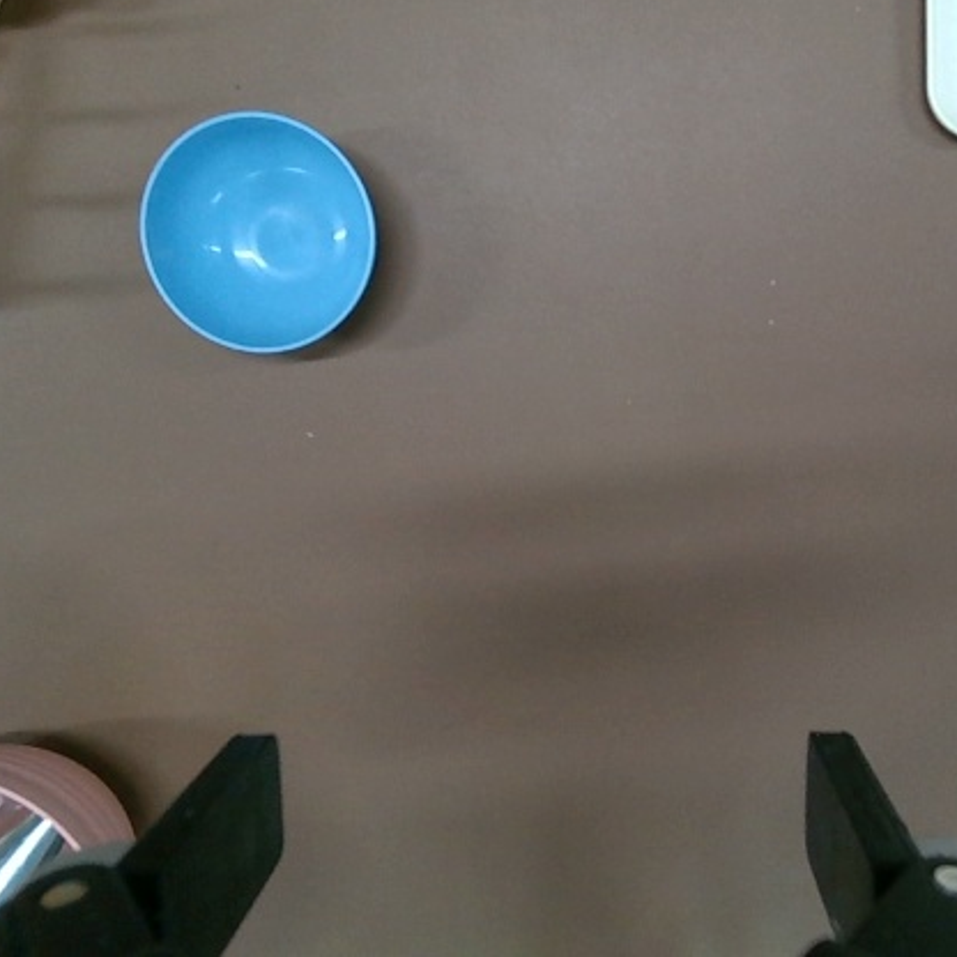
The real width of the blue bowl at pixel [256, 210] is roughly 13.1 centimeters.
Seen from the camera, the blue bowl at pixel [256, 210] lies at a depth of 54.1 centimeters.
